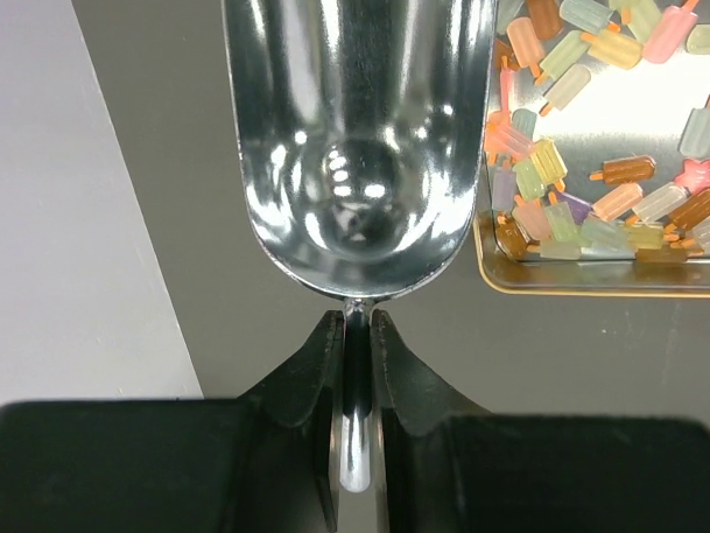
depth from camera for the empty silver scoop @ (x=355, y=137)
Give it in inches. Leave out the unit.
4.5
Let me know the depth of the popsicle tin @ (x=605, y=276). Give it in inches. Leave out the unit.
11.5
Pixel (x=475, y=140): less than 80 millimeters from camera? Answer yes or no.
no
